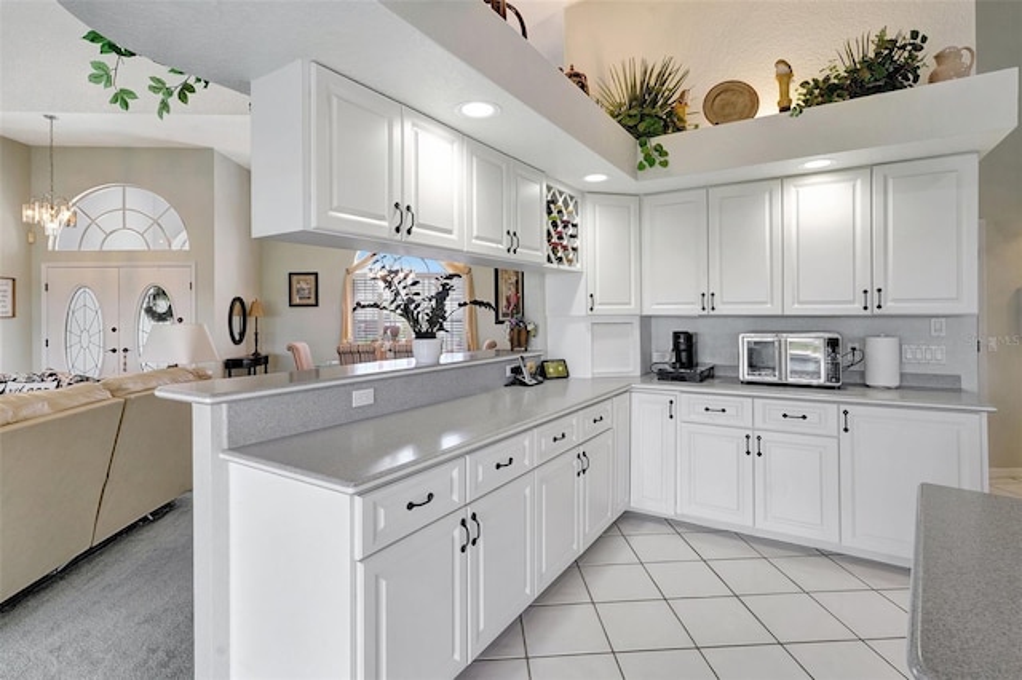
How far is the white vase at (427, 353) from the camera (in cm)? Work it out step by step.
Opposite edges: (412, 351), (442, 351)
Actual span ≈ 16.0 cm
Apparent span = 442 - 412 = 30 px
Focal length ≈ 510 px
Depth = focal length × actual span / apparent span = 510 × 16.0 / 30 = 272.0 cm
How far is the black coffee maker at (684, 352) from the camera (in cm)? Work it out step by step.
Opposite edges: (684, 330), (684, 369)
Actual span ≈ 27.9 cm
Apparent span = 369 - 330 = 39 px
Depth = focal length × actual span / apparent span = 510 × 27.9 / 39 = 364.8 cm
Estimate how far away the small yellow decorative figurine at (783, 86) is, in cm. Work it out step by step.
Opposite edges: (783, 59), (785, 112)
Actual span ≈ 32.3 cm
Apparent span = √((785 - 783)² + (112 - 59)²) = 53 px
Depth = focal length × actual span / apparent span = 510 × 32.3 / 53 = 310.8 cm
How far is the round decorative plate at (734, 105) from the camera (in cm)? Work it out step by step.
Opposite edges: (702, 102), (759, 102)
Actual span ≈ 36.7 cm
Apparent span = 759 - 702 = 57 px
Depth = focal length × actual span / apparent span = 510 × 36.7 / 57 = 328.4 cm
